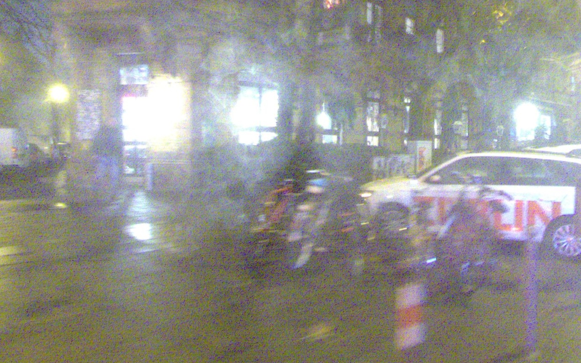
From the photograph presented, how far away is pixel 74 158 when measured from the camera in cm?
1345

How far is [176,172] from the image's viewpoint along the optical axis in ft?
40.8

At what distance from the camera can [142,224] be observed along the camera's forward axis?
298 inches

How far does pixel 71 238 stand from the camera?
21.3 ft

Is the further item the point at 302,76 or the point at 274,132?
the point at 274,132

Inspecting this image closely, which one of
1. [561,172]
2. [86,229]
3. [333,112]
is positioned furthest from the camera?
[333,112]

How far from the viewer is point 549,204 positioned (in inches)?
239

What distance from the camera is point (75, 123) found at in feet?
44.1

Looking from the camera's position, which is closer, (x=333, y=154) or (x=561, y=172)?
(x=561, y=172)

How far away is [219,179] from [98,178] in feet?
8.87

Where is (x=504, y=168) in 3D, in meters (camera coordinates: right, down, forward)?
(3.11, -0.18, 6.33)

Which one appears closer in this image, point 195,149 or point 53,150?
point 195,149

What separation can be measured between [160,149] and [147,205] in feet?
11.4

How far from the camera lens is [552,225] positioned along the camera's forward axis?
610cm

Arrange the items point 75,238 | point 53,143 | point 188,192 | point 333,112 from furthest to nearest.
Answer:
point 53,143 → point 333,112 → point 188,192 → point 75,238

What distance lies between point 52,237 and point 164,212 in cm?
225

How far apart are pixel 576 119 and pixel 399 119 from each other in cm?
2265

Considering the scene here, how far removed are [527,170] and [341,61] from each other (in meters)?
4.83

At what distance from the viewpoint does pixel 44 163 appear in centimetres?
2153

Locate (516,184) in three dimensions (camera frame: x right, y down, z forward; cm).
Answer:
(325, 4, 628)

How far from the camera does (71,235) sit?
6737 millimetres

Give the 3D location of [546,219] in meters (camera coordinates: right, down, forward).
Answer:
(3.58, 0.51, 6.08)

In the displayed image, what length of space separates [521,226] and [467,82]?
17.0m
